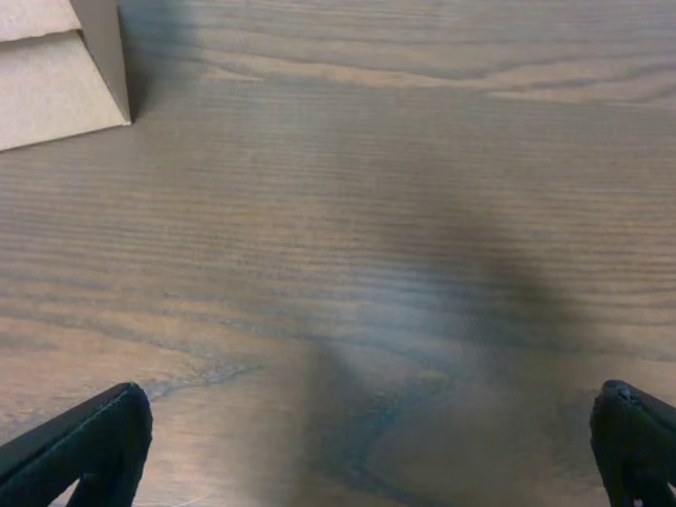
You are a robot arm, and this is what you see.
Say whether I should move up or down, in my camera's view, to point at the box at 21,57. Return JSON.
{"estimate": "up"}

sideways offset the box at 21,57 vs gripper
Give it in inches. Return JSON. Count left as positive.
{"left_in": 6}

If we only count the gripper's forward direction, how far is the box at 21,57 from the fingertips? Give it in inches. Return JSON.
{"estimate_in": 6}

